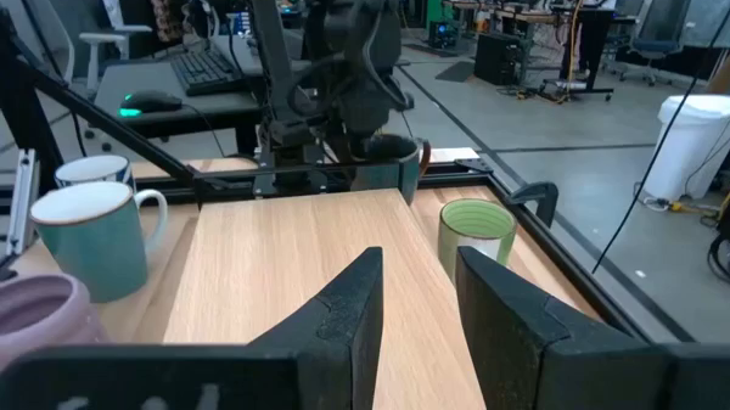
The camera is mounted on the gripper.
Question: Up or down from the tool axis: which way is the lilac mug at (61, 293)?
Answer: Down.

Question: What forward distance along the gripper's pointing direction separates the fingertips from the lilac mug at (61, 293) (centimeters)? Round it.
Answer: 20 cm.

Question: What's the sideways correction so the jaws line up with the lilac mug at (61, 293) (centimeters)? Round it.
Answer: 30 cm left.

